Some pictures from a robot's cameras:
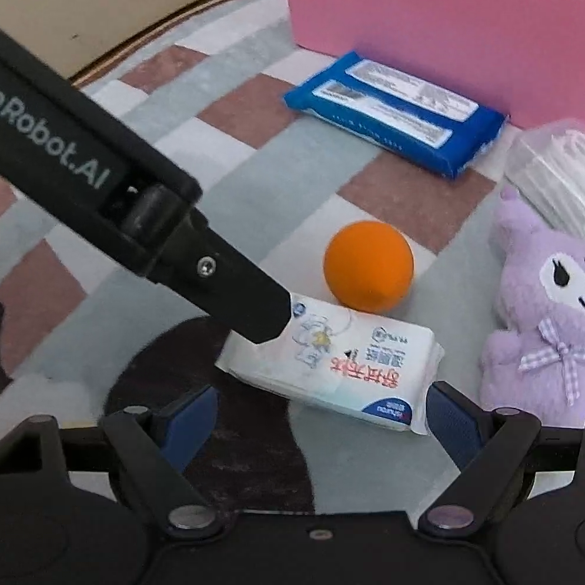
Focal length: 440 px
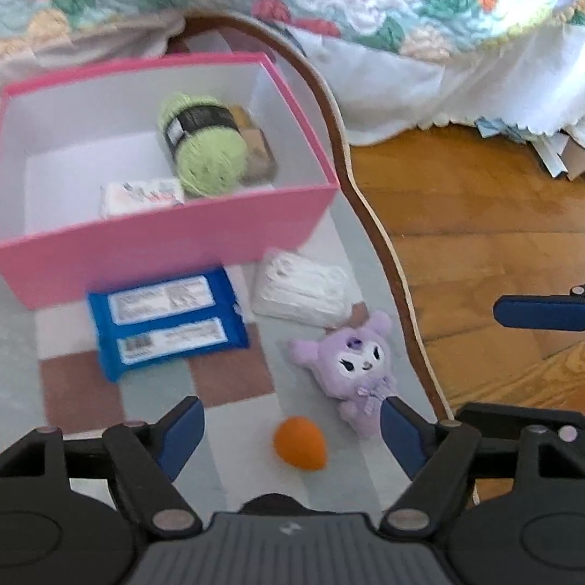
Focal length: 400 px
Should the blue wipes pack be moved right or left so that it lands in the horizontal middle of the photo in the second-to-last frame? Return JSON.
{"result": "left"}
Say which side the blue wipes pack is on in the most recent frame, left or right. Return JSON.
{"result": "left"}
